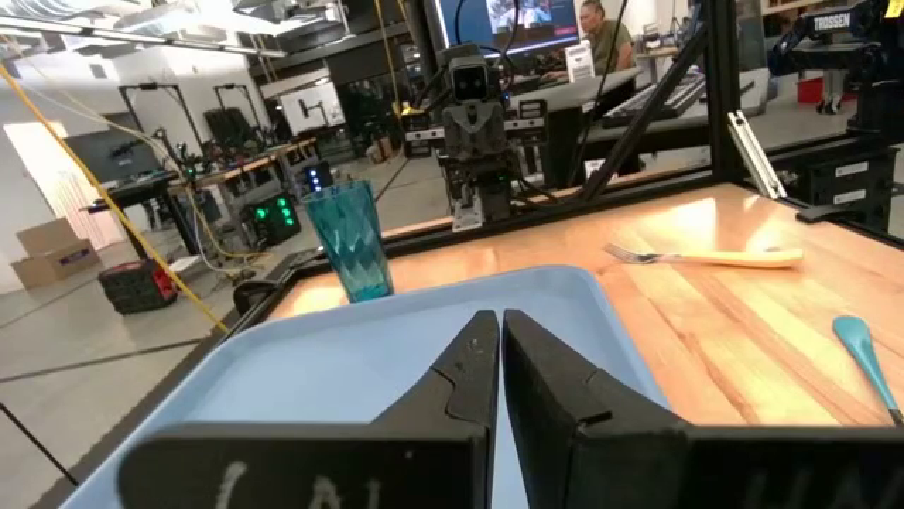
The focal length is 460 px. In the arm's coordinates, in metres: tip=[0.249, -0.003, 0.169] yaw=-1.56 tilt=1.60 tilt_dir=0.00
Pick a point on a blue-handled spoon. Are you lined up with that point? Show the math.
Blue-handled spoon: pixel (852, 330)
Where the gripper would land, going straight down: below the picture
Gap right in the picture ≈ 0.255 m
Gap up in the picture ≈ 0.212 m
Picture right, in the arm's axes = (cos(yaw), sin(yaw)) = (cos(-1.56), sin(-1.56)) = (0.011, -1.000)
Picture up, in the arm's axes = (-sin(yaw), cos(yaw)) = (1.000, 0.011)
Move = gap right * picture right + gap up * picture up = 0.255 * (0.011, -1.000) + 0.212 * (1.000, 0.011) = (0.215, -0.253) m
Target = tip + move = (0.249, -0.003) + (0.215, -0.253) = (0.464, -0.256) m
Distance to move = sqrt(0.215^2 + (-0.253)^2) = 0.332 m
Lined up (within 0.02 m)? 0.332 >= 0.02, so no
